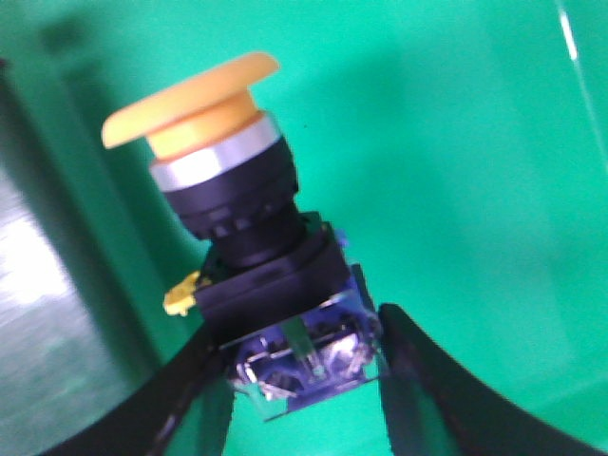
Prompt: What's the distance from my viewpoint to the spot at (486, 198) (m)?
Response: Around 0.21 m

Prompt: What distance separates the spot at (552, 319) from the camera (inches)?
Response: Around 9 in

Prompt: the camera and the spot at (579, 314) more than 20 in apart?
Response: No

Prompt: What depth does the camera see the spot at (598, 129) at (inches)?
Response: Around 8 in

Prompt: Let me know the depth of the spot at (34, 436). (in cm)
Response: Around 16 cm

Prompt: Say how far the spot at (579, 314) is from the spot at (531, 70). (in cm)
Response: Around 12 cm

